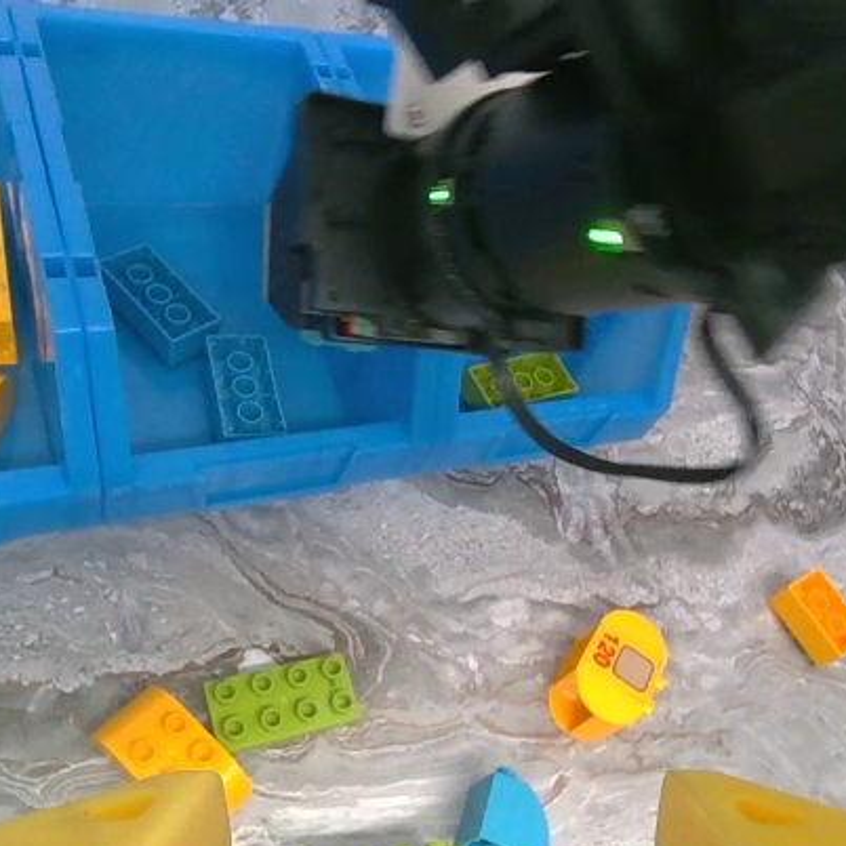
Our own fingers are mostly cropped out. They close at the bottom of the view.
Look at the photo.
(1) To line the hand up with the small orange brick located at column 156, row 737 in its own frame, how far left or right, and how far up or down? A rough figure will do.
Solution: 11 centimetres left / 15 centimetres down
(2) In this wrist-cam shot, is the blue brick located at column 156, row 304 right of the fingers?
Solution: No
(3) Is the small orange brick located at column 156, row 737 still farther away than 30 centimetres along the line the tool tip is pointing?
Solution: No
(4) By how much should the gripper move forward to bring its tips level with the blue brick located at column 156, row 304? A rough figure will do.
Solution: Approx. 36 centimetres
